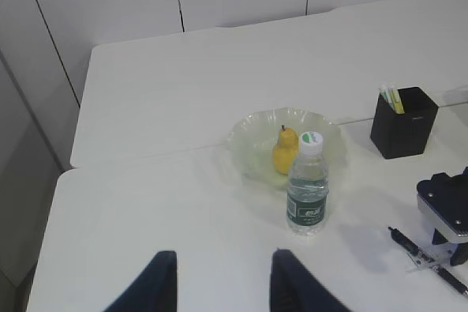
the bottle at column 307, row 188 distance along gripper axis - 40.5 cm
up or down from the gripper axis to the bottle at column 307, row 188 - down
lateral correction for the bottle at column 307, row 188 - right
